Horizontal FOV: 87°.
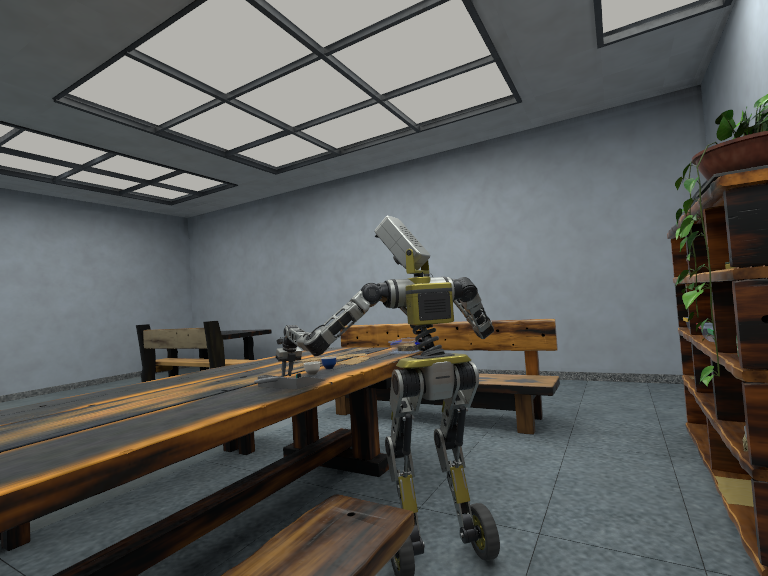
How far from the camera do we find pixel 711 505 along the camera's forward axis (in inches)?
77.87

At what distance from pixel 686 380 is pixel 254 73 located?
169.24 inches

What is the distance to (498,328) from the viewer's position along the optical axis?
3.584 metres

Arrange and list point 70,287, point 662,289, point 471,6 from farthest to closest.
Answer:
1. point 70,287
2. point 662,289
3. point 471,6

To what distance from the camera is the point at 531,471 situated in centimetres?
248.4

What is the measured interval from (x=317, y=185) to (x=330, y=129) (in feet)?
6.407

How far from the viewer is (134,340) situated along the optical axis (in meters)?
7.591

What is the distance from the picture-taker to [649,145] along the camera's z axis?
178.66 inches

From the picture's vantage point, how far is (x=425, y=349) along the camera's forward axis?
5.445ft

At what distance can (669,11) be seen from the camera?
10.683ft

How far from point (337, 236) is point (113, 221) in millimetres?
4283

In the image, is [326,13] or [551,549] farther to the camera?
[326,13]

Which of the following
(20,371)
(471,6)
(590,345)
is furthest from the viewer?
(20,371)

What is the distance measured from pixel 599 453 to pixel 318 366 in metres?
1.992

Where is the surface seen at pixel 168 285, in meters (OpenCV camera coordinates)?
(-4.408, -0.051, 8.246)

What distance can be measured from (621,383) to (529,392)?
2.211 m

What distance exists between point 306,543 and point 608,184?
16.345 ft

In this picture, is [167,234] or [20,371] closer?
[20,371]

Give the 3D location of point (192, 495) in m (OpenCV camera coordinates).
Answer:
(-1.168, 1.266, 2.459)

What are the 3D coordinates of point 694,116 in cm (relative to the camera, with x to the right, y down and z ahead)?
(333.9, -184.4, 433.5)

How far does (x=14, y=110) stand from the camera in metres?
3.933

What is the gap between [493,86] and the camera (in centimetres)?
426.4

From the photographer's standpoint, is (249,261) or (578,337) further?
(249,261)
